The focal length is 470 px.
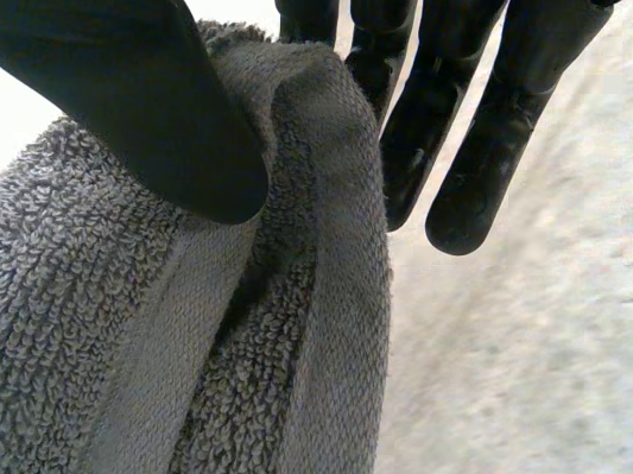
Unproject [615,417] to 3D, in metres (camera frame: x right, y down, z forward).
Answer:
(0.355, 0.214, 0.548)

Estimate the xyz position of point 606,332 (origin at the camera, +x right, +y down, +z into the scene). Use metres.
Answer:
(0.362, 0.119, 0.581)

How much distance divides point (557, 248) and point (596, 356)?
14.6 cm

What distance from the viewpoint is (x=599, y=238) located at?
2.022 feet

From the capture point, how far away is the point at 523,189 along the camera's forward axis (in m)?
0.676

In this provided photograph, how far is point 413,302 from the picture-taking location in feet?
2.240

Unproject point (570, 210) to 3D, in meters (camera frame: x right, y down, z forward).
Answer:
(0.349, -0.036, 0.641)

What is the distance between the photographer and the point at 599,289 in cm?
59.8

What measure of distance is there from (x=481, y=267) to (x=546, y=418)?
208 mm

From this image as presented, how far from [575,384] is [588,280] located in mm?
133

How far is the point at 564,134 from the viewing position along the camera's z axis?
26.53 inches

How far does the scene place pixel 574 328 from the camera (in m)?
0.595

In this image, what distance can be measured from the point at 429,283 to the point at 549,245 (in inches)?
6.68

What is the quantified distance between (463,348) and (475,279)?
9.8 cm

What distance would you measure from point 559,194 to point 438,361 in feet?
0.946

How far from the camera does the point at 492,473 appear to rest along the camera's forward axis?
0.576 metres

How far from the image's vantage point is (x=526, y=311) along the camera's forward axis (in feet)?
2.041

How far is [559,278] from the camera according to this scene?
620 millimetres
